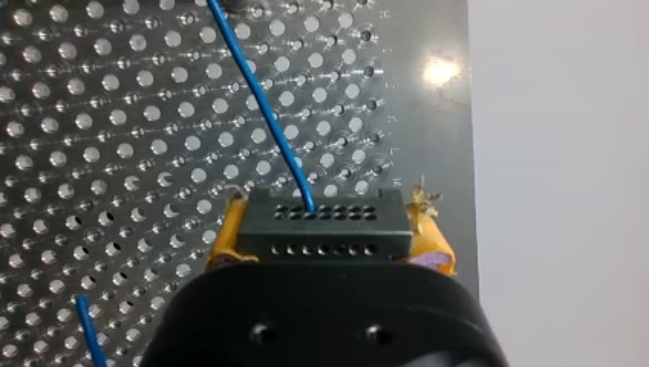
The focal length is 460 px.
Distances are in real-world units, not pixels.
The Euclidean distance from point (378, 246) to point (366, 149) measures 0.17 m.
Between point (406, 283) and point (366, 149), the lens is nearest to point (406, 283).
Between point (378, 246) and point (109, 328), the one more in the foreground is point (378, 246).
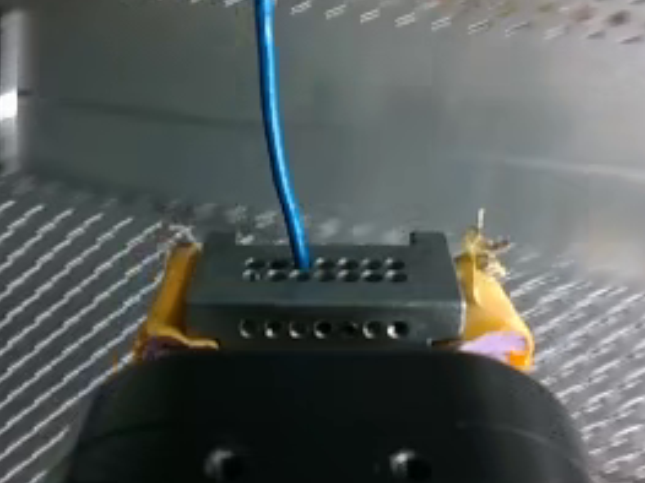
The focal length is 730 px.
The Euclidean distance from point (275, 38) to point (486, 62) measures 0.12 m.
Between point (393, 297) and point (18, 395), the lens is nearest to point (393, 297).
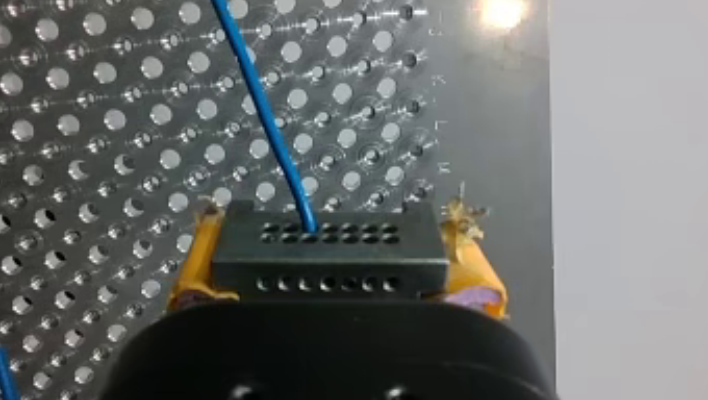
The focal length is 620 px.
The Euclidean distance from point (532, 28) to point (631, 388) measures 0.20 m.
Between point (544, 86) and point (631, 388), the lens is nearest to point (544, 86).
